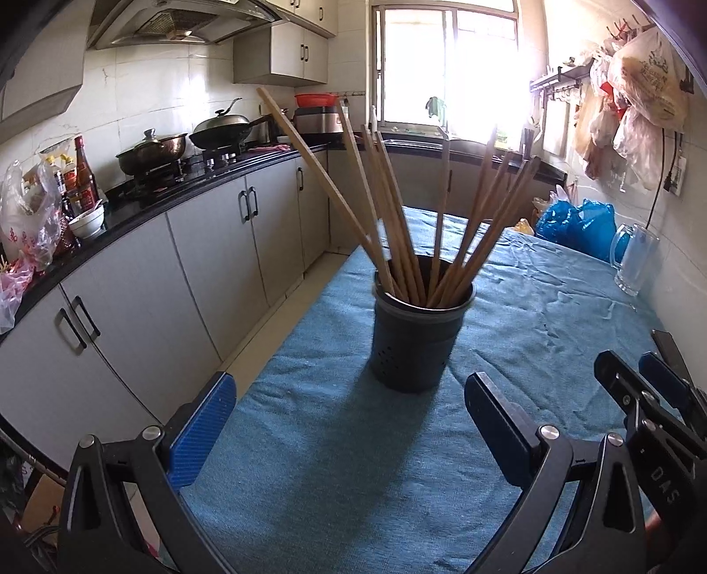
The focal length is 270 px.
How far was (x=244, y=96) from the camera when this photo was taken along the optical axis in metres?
1.318

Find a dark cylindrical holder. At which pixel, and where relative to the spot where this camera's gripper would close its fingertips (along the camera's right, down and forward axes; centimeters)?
(417, 340), offset (4.9, -0.2, 6.3)

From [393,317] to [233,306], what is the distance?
103.1 cm

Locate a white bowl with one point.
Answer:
(88, 223)

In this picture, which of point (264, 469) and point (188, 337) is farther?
point (188, 337)

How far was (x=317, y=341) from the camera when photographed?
0.928 feet

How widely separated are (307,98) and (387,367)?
1975 millimetres

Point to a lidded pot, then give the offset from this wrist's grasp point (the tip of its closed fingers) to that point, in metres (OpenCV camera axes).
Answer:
(150, 152), offset (-0.692, -0.526, 0.517)

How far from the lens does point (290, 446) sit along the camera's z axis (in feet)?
0.619

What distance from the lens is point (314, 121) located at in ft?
4.514

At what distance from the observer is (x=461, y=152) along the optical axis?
1.276m

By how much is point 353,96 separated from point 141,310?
2.002 metres

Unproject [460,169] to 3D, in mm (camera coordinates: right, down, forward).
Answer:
(604, -696, 1303)

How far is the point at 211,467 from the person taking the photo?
0.538 feet

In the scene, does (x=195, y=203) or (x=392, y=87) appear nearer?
(x=195, y=203)

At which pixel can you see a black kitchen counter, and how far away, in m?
(185,186), 0.724 m

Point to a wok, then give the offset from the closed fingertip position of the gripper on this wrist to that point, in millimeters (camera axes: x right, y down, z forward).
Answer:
(221, 128), offset (-567, -763, 792)

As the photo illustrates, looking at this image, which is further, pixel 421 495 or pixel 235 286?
pixel 235 286

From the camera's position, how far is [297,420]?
20.8cm

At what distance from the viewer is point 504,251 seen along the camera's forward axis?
1.558ft

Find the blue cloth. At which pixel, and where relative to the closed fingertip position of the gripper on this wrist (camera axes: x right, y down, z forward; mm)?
(336,464), offset (-11, 95, 48)

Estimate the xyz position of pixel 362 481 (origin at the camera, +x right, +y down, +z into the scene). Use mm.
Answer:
(8, 138, 168)

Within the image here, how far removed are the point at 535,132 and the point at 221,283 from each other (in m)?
2.070
